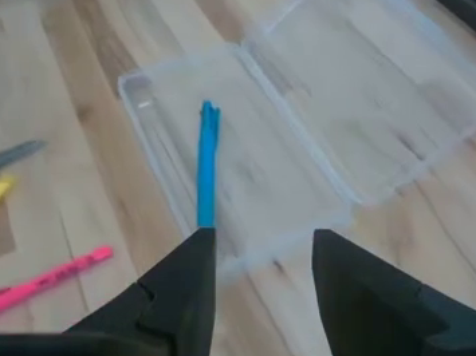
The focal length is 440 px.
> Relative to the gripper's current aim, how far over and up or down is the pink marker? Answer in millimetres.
Left 185mm / down 159mm
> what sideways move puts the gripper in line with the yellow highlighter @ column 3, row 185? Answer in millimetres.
Left 214mm
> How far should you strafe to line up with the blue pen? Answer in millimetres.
Left 27mm
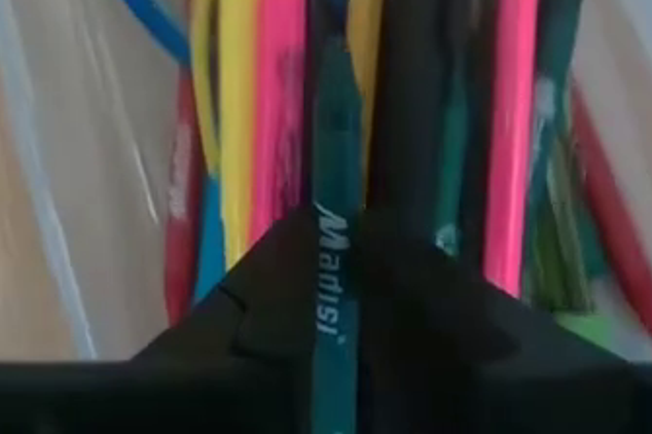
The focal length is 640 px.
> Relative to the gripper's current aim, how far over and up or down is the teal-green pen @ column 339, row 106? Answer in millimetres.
Right 0mm / up 20mm
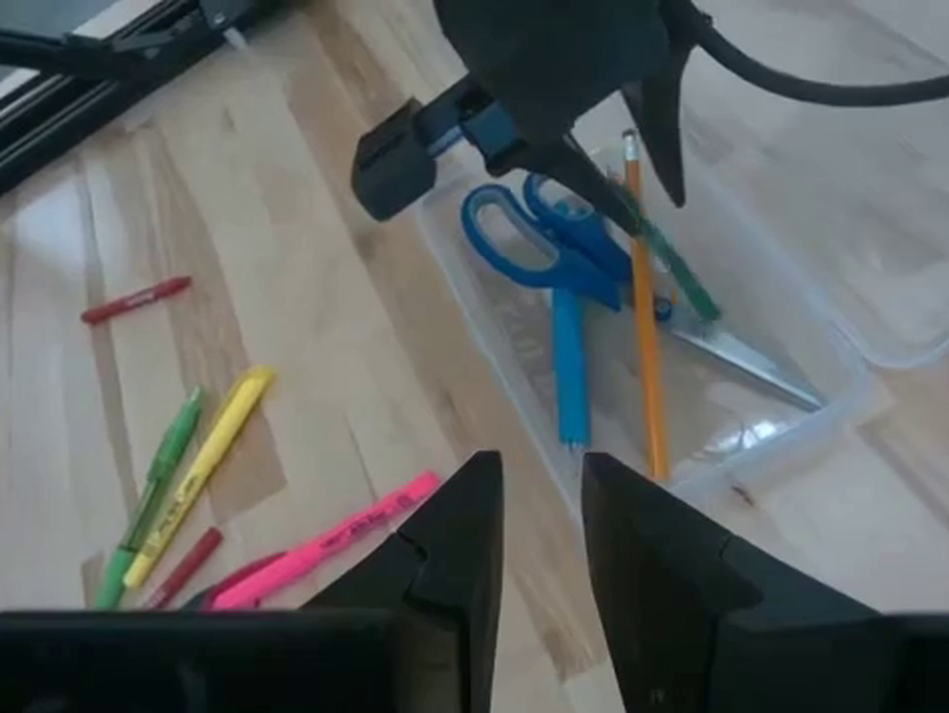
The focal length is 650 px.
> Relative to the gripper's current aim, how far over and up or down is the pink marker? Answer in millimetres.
Left 106mm / down 147mm
